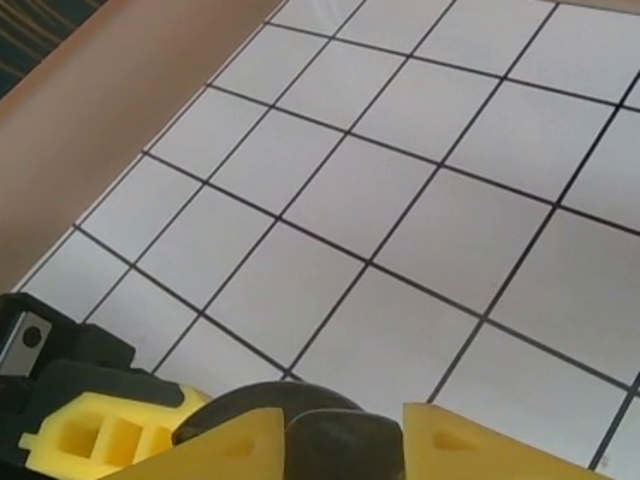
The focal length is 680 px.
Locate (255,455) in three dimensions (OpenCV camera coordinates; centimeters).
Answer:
(-0.7, 2.4, 7.8)

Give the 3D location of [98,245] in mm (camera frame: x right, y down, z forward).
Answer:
(-207, 4, 641)

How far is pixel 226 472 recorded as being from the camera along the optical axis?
0.07 m

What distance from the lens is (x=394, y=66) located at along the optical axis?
0.63m

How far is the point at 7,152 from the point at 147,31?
19.2 cm

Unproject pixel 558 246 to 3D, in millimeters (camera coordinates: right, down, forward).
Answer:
(162, 4, 460)

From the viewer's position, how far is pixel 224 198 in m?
0.61

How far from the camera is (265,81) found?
2.254 feet

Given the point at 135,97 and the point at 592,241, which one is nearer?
the point at 592,241

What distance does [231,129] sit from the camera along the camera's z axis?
664 millimetres

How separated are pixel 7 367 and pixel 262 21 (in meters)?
0.63

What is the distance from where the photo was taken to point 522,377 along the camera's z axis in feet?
1.38

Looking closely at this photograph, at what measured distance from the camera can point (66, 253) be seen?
25.69 inches

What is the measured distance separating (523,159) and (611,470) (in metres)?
0.23

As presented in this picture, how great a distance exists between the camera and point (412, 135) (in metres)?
0.57

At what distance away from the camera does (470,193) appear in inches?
20.19

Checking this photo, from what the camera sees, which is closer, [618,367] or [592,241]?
[618,367]

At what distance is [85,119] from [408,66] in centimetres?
34.1

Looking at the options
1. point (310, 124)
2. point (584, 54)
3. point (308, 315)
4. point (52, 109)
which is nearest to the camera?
point (308, 315)

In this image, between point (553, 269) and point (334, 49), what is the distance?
338 mm

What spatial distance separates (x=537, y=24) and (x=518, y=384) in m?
0.33

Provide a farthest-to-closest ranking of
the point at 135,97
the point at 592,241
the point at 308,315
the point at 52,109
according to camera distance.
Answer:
1. the point at 135,97
2. the point at 52,109
3. the point at 308,315
4. the point at 592,241

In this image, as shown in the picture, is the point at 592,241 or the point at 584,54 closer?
the point at 592,241
